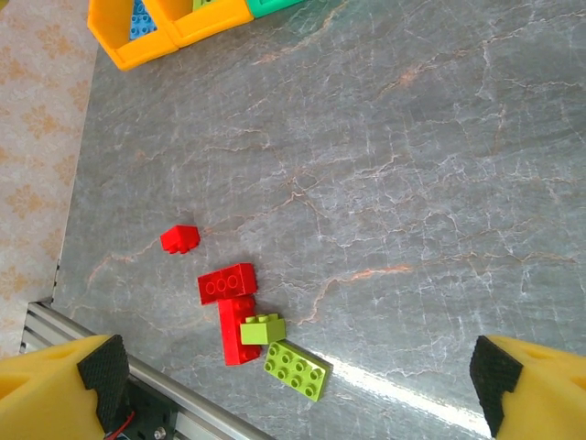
- If the lime plate at pixel <298, 369> were picked up and set down at the small red lego at pixel <180, 238>, which way would it have moved across the image: left or right?
(a) left
(b) right
- a
- On screen, relative to the lime plate at pixel <298, 369>, is the small red lego at pixel <180, 238> up or down?
(a) up
(b) down
- a
- Would a 0.9 inches gap between the fingers be wide enough for the lime plate at pixel <298, 369>?
(a) No
(b) Yes
- a
- Based on the photo, is the small red lego at pixel <180, 238> too wide to grip with fingers that open to 0.7 inches?
(a) Yes
(b) No
- a
